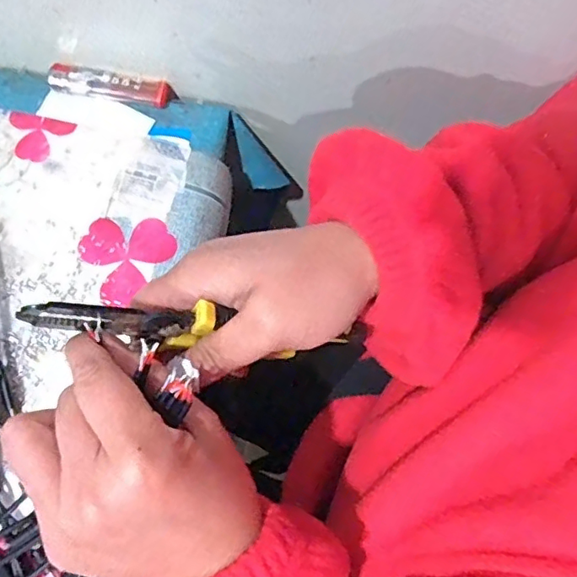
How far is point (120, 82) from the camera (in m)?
0.403
